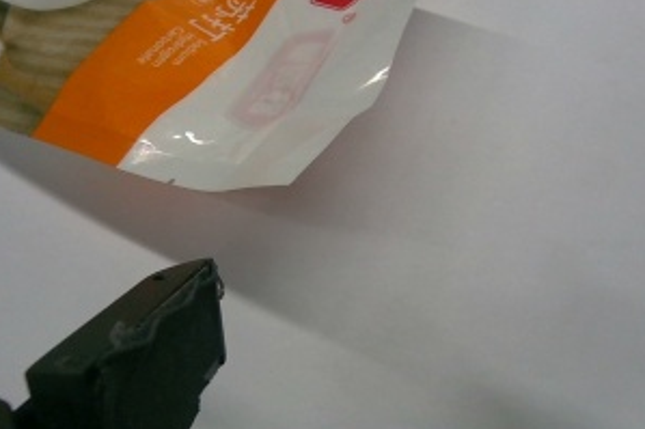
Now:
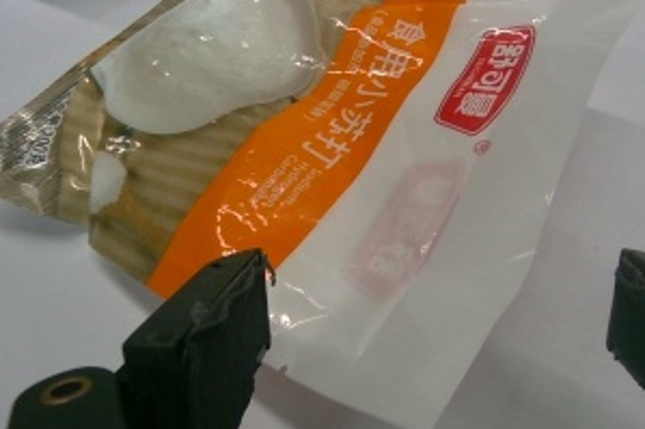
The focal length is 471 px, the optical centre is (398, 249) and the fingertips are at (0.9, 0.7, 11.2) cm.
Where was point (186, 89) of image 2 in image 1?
out of view
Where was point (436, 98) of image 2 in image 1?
out of view
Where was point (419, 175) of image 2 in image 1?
[296, 43]
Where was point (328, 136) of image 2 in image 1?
[213, 17]
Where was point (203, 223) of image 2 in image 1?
[90, 81]
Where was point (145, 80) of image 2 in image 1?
out of view
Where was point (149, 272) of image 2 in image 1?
[35, 125]
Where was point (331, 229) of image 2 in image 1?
[217, 85]
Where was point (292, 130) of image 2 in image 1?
[178, 8]
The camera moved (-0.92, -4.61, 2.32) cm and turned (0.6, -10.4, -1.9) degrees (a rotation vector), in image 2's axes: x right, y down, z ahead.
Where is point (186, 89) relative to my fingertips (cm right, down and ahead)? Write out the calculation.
In image 1: out of view, so can't triangulate
Depth by eye ~ 16.5 cm
Right of the camera = (x - centre x) * depth / focal length = (186 - 398) * 16.5 / 471 = -7.4 cm
Down from the camera = (y - centre y) * depth / focal length = (89 - 249) * 16.5 / 471 = -5.6 cm
From the fingertips = (right, down, depth) - fingertips = (-7.4, -5.6, 16.5) - (0.9, 0.7, 11.2) = (-8.3, -6.3, 5.3) cm
Would closing now pinch that exact spot? no
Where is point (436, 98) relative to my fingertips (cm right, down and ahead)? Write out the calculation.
In image 1: out of view, so can't triangulate
Depth by eye ~ 15.1 cm
Right of the camera = (x - centre x) * depth / focal length = (436 - 398) * 15.1 / 471 = 1.2 cm
Down from the camera = (y - centre y) * depth / focal length = (98 - 249) * 15.1 / 471 = -4.8 cm
From the fingertips = (right, down, depth) - fingertips = (1.2, -4.8, 15.1) - (0.9, 0.7, 11.2) = (0.3, -5.5, 3.9) cm
Would closing now pinch that exact spot? no
